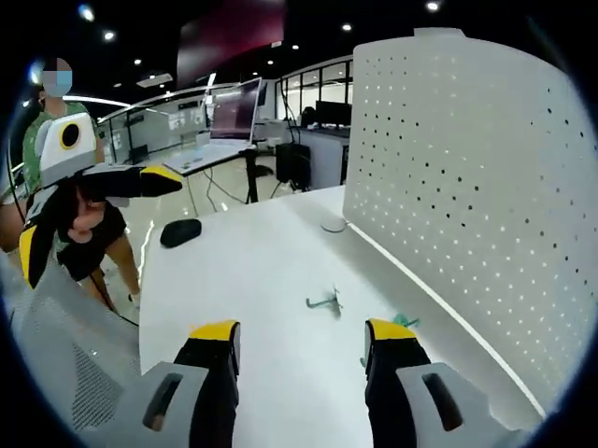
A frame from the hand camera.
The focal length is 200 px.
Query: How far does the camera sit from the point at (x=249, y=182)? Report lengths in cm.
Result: 80.9
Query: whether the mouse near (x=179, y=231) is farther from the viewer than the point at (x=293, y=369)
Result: Yes.
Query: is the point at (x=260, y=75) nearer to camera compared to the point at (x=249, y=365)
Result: No.
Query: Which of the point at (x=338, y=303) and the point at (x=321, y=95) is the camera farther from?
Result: point at (x=321, y=95)
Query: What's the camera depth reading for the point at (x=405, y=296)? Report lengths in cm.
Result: 25.7
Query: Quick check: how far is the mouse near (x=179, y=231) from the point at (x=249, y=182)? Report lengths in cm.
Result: 50.6
